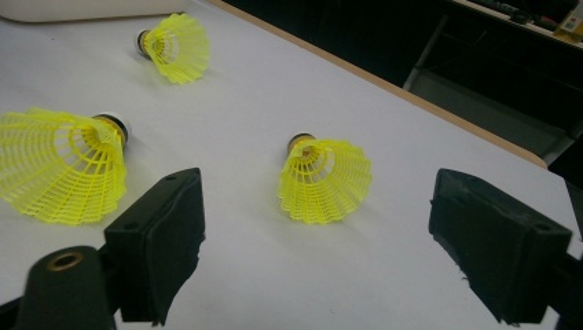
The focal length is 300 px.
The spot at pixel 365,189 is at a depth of 0.205 meters.
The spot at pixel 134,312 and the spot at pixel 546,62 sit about 1.773 meters from each other.
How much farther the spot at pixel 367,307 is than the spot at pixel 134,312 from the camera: 0.106 meters.
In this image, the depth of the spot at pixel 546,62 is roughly 1.312 meters.
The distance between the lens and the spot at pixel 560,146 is 1.365 meters.
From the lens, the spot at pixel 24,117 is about 0.147 meters away.
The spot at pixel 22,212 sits 0.157 meters from the camera.
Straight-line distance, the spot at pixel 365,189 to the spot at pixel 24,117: 0.196 meters.
